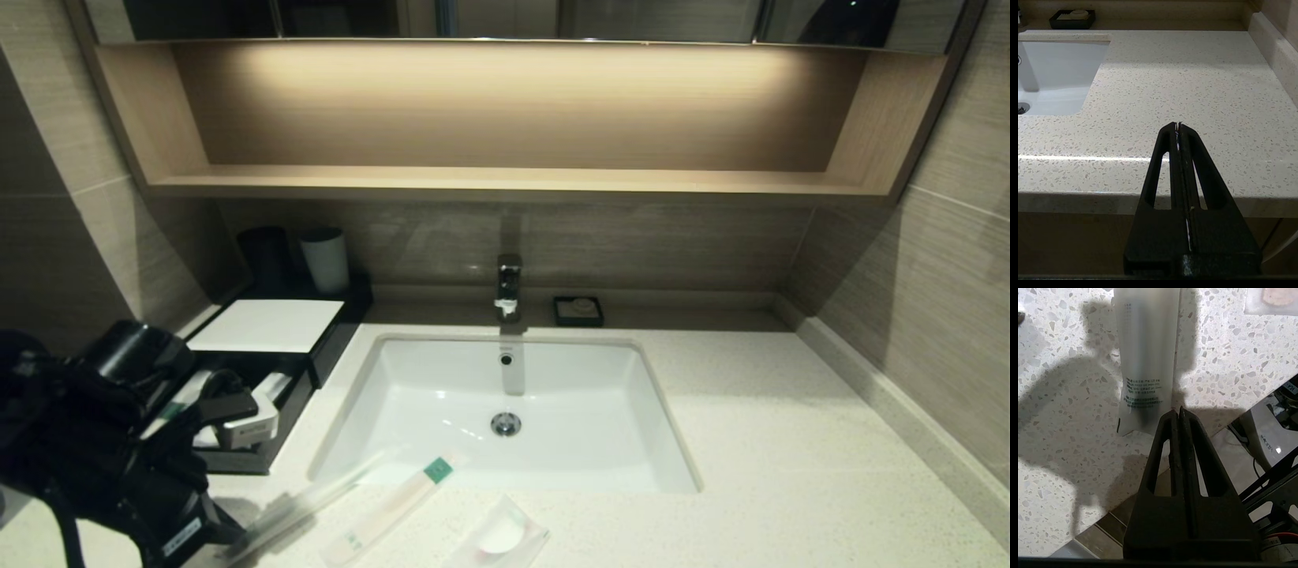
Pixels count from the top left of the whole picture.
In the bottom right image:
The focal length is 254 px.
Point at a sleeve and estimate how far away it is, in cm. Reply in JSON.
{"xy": [1146, 358], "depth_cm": 14.3}
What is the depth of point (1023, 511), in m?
0.200
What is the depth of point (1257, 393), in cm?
16.6
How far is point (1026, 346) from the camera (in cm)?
15.4
